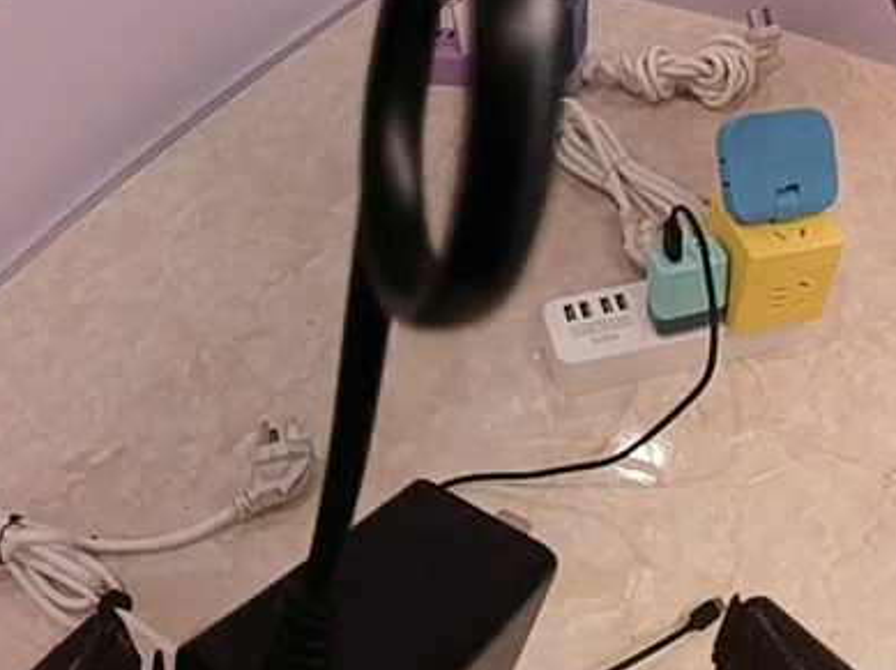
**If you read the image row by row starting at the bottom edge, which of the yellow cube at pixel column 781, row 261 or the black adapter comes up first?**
the black adapter

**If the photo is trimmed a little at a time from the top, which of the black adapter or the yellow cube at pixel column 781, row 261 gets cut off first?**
the yellow cube

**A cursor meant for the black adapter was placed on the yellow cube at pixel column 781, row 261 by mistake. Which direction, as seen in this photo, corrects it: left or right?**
left

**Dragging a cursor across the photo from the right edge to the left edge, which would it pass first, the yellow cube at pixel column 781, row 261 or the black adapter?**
the yellow cube

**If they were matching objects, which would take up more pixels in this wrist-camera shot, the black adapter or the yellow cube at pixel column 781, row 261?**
the black adapter

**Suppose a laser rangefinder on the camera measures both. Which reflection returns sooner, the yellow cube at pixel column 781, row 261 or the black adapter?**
the black adapter

